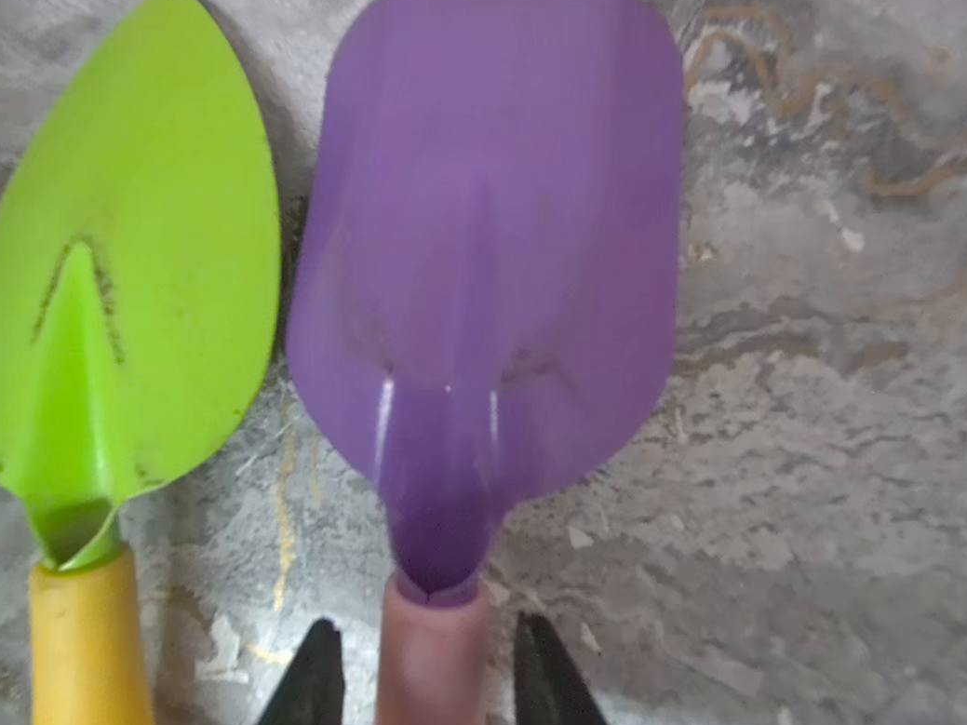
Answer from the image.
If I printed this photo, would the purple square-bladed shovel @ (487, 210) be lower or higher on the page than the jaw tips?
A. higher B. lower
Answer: A
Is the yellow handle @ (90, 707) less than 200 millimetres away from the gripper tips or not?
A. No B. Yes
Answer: B
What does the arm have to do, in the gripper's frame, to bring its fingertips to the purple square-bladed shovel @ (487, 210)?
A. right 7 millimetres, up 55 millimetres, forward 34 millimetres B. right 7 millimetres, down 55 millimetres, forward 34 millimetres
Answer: A
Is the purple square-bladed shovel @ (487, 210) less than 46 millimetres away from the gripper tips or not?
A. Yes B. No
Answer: B
